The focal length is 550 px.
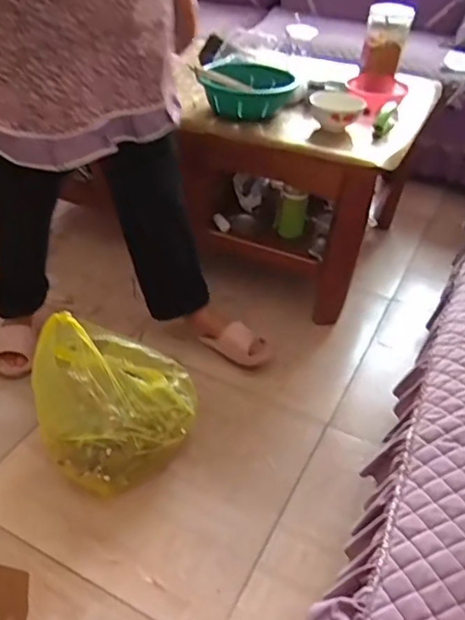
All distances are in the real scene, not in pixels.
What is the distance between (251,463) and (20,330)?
72.2 cm

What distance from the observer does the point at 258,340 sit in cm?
146.9

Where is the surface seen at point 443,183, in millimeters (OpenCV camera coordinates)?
(813, -484, 2215)

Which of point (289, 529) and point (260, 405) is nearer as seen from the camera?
point (289, 529)

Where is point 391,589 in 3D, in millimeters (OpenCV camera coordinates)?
(175, 308, 589)

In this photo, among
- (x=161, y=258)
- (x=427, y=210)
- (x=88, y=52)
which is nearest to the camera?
(x=88, y=52)

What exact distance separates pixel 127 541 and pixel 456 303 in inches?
31.18

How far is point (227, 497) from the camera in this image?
1.123 m

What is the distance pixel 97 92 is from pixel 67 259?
0.877 metres

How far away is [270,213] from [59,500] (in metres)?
1.001

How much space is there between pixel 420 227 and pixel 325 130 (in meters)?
0.693

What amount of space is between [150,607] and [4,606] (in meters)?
0.278

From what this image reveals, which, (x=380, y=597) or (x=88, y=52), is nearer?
(x=380, y=597)

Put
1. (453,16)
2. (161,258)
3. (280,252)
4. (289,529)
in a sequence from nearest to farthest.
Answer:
(289,529), (161,258), (280,252), (453,16)

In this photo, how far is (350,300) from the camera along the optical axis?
1.807 metres

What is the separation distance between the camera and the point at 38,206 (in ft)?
4.016

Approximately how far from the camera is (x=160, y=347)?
151.8 centimetres

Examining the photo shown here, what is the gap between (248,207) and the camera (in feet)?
5.554

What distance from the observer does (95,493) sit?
108.9 centimetres

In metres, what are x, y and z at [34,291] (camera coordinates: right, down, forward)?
(-0.500, -0.046, 1.359)

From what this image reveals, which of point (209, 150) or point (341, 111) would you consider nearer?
point (341, 111)

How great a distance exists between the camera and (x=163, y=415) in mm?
1093

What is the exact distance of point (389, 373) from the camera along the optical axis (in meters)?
1.501
